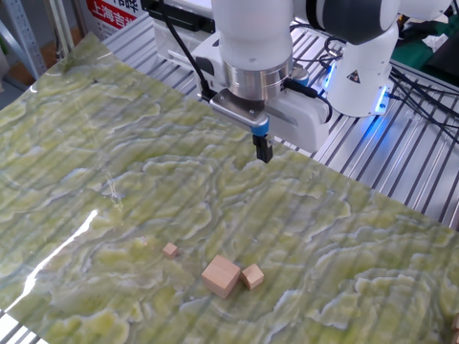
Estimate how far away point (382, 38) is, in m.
0.953
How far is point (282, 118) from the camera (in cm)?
55.8
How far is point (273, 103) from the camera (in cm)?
54.2
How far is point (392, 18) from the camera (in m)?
0.470
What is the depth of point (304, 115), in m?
0.524
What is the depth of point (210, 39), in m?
0.554
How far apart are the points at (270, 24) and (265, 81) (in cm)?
7.5
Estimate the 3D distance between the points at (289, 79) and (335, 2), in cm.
10.9
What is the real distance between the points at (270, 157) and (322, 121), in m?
0.163
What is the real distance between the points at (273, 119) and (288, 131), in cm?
2.5
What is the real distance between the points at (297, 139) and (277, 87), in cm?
7.9
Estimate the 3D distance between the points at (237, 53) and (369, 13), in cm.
14.7
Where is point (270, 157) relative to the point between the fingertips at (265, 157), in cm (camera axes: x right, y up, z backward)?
0.8, 0.0, 0.9
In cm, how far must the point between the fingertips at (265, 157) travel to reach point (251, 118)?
10.7
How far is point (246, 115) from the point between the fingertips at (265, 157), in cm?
10.8
